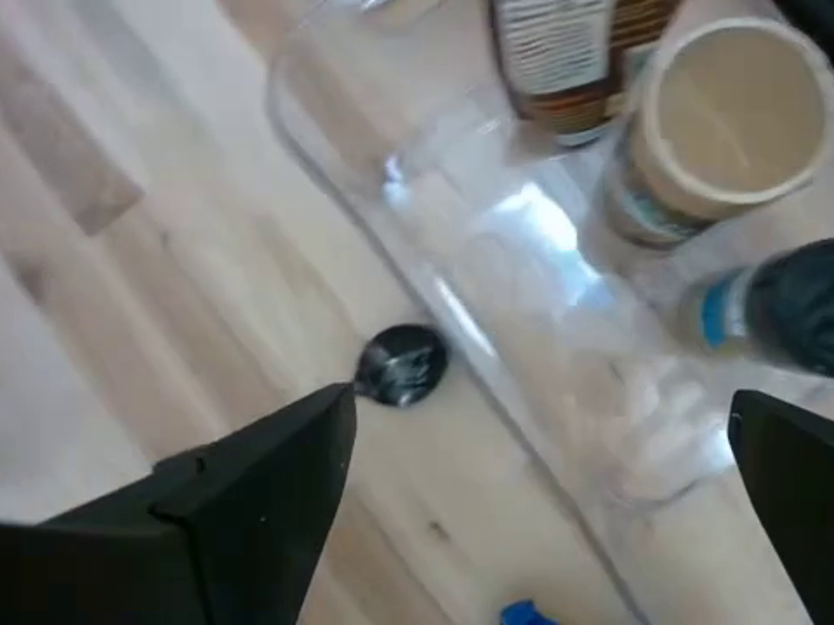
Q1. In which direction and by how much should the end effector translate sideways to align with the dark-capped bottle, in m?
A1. right 0.093

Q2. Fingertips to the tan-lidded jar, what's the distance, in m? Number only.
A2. 0.118

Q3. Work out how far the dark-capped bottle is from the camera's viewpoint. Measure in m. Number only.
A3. 0.174

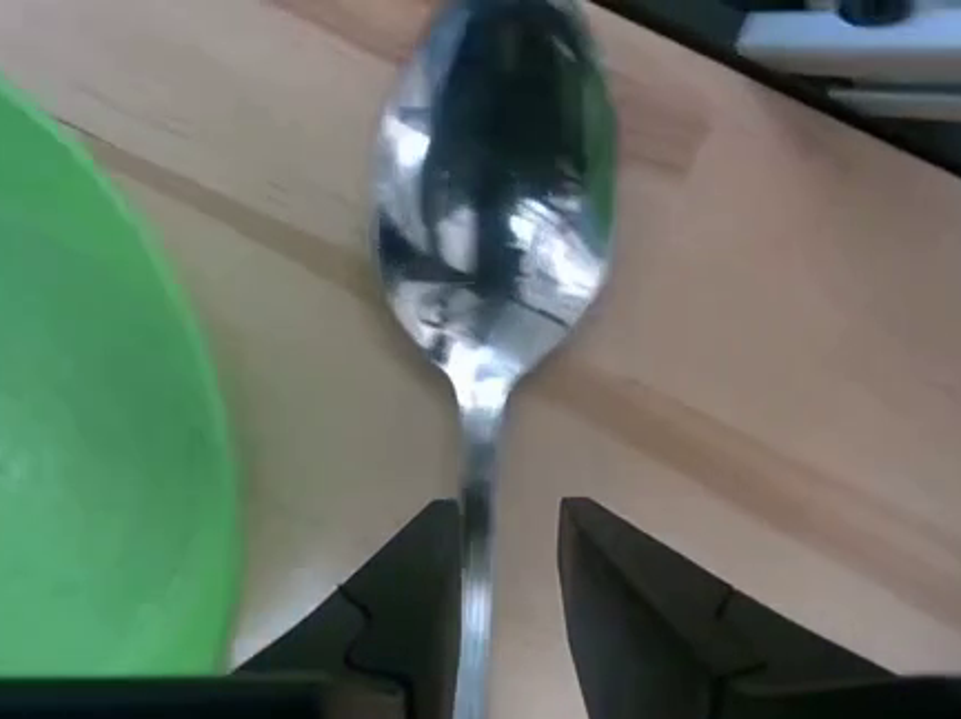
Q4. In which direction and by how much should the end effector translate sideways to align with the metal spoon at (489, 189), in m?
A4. left 0.004

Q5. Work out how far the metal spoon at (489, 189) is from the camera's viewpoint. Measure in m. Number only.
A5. 0.113

